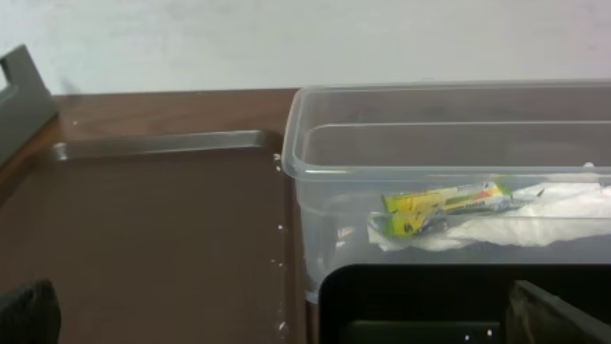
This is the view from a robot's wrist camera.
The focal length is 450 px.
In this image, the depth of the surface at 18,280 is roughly 330 millimeters.
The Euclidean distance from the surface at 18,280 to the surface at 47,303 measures 297 millimeters.
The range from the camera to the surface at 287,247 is 353 millimeters.
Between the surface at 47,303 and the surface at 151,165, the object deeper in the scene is the surface at 151,165.
